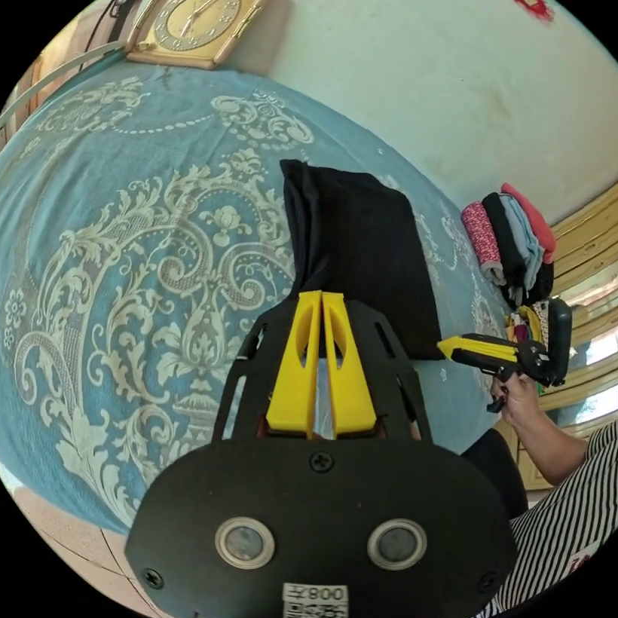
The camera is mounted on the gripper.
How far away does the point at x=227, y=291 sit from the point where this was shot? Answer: about 0.204 metres
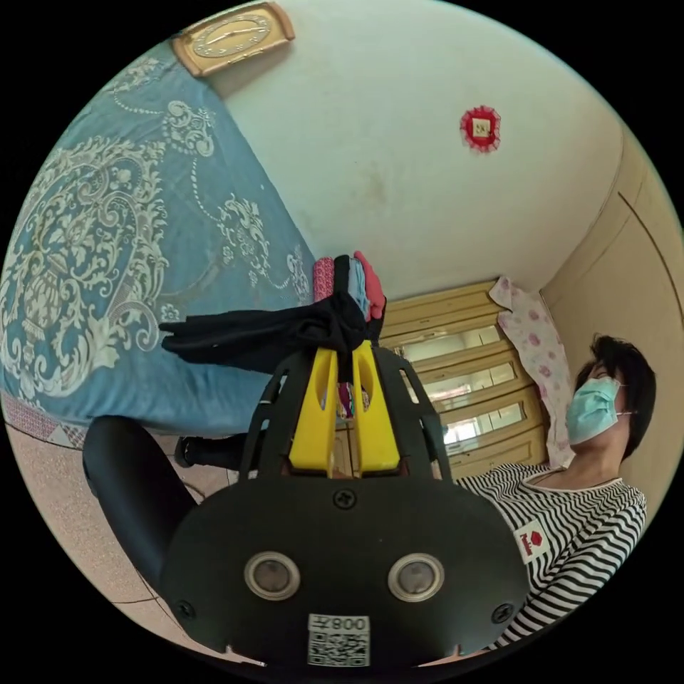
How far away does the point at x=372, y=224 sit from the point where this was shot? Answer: about 1.066 metres
